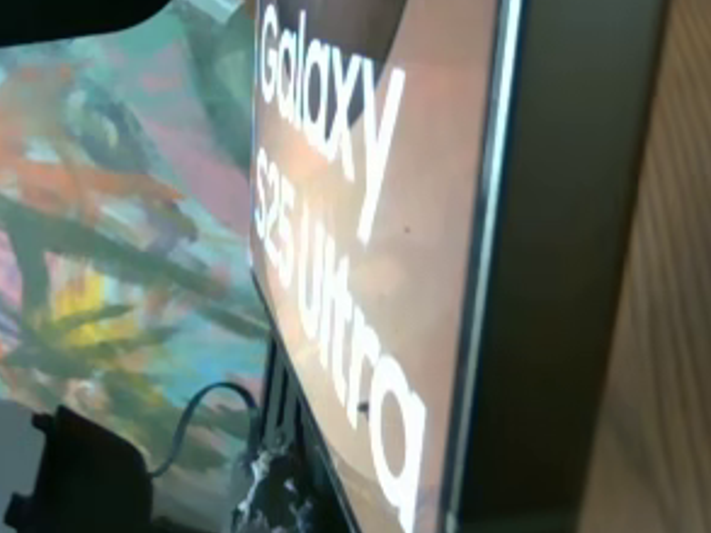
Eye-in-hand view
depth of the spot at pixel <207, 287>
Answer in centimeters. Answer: The camera is 116.7 centimeters from the spot at pixel <207, 287>.
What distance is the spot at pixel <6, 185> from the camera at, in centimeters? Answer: It's about 104.6 centimeters away.
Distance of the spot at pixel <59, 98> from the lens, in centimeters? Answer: Looks like 92.0 centimeters.
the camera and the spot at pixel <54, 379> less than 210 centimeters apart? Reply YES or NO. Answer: YES
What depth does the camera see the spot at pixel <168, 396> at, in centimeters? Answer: Around 142.0 centimeters.
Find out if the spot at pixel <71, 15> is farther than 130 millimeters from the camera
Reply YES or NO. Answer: YES
